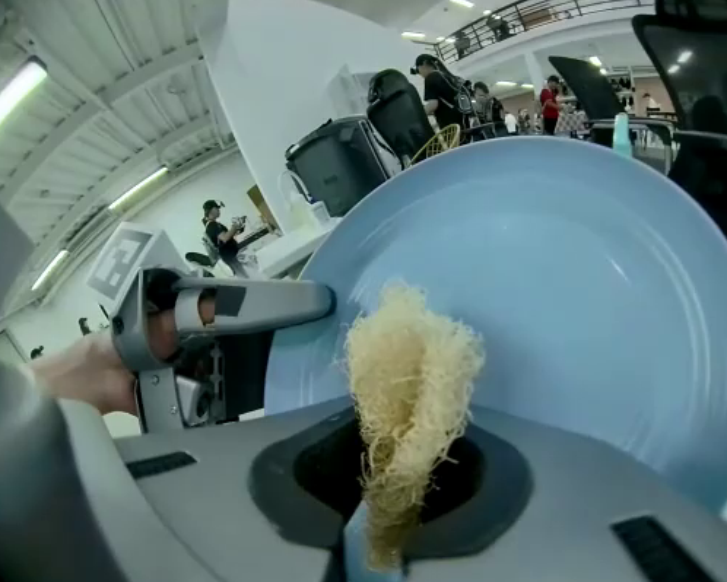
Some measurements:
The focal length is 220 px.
- Quick check: how far is the point at (254, 133) from the point at (424, 158) (m)?
- 1.268 meters
- Give me the depth of the point at (424, 158). Give it in m.
- 1.078 meters
- In terms of depth, which comes first from the camera: the point at (305, 305) or the point at (216, 165)?
- the point at (305, 305)
- Please estimate how far the point at (305, 305) lies from the point at (216, 165). Give it in m.
- 5.491 meters
- What distance is the point at (254, 133) from the camera at (m)?
- 1.381 meters
- Which one's nearer, the point at (316, 299) or the point at (406, 121)?
- the point at (316, 299)
- How much distance separates the camera from the point at (410, 242) (m)?
- 0.155 meters
- Length of the straight line joining the point at (406, 121) and the point at (410, 242) (m)?
- 1.250 meters
